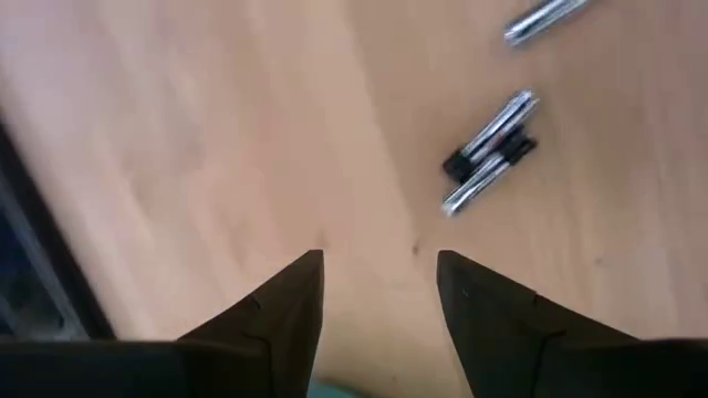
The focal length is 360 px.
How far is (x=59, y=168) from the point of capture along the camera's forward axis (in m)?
0.27

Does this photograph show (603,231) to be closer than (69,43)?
Yes

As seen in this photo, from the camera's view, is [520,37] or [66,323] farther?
[66,323]

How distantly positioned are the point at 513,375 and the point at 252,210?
16.5cm

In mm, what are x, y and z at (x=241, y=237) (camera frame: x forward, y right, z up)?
(214, -69, -20)

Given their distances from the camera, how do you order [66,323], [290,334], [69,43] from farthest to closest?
[66,323], [69,43], [290,334]

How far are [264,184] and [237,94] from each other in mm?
48

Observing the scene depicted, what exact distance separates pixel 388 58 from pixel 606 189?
0.10m

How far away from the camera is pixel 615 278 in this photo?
0.14 m

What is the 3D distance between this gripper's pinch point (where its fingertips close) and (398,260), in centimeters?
6.8

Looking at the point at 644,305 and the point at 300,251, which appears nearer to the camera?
the point at 644,305

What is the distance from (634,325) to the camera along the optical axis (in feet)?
0.47

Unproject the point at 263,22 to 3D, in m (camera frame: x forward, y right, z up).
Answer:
(0.164, -0.043, 0.083)

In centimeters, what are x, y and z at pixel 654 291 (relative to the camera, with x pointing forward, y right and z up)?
(13.5, 11.3, -3.4)

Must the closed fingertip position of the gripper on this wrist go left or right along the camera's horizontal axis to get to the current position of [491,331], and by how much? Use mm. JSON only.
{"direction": "right", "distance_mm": 19}

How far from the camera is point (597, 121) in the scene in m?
0.12

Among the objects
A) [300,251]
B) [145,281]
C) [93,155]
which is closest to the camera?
[300,251]

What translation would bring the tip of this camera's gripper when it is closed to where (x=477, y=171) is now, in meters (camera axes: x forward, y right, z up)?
(0.030, 0.037, 0.031)

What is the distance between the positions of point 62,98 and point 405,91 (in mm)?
241

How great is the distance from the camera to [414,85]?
146 mm

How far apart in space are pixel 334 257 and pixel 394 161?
6.3 cm

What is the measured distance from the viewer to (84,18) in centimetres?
20.9

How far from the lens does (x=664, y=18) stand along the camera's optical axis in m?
0.11

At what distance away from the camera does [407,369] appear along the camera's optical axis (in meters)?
0.20

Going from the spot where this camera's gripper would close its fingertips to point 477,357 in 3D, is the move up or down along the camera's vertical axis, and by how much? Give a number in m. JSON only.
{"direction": "down", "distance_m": 0.017}

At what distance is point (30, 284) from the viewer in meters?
0.31

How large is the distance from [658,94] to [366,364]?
0.601 ft
